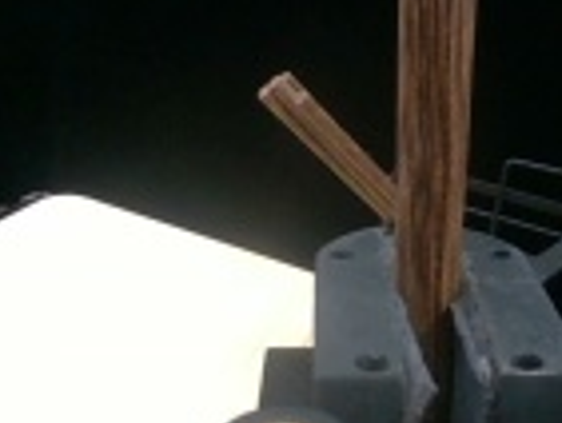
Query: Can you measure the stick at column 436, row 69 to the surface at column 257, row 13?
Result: 1177 mm
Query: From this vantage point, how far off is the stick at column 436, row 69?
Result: 86 mm
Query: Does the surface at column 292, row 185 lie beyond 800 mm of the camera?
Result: yep
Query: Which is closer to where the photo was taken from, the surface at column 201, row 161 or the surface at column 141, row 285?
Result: the surface at column 141, row 285
